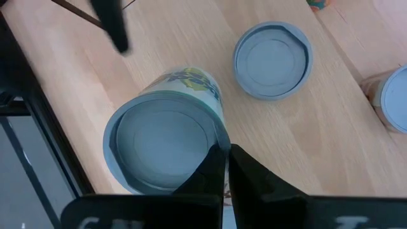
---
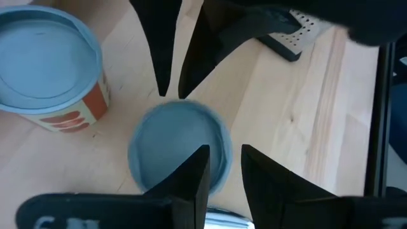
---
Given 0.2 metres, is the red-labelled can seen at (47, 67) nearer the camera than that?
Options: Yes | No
Yes
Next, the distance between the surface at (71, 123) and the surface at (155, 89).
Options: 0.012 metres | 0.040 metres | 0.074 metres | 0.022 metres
0.074 metres
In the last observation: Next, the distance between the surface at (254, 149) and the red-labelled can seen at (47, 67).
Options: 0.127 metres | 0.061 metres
0.127 metres
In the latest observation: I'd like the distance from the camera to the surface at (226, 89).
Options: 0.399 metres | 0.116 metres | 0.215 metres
0.215 metres
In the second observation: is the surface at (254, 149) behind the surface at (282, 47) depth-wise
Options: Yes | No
No
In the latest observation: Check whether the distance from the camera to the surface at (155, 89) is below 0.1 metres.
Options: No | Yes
No
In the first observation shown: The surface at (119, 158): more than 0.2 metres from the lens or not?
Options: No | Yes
No
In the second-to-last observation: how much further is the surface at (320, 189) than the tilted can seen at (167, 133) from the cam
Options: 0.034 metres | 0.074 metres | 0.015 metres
0.074 metres
